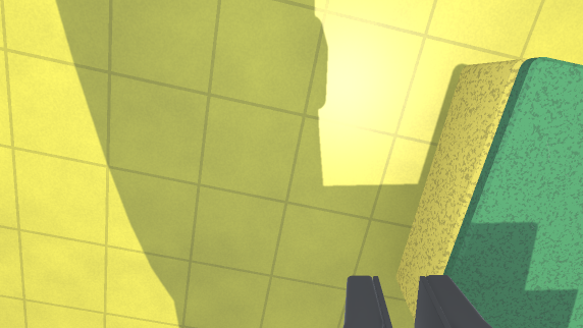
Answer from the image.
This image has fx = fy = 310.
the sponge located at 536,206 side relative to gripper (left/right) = Right
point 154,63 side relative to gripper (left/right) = Left
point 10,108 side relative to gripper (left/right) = Left
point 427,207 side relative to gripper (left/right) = Right
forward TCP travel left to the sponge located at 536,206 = 0.9 cm
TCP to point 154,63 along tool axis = 4.8 cm
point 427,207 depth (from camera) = 12.2 cm
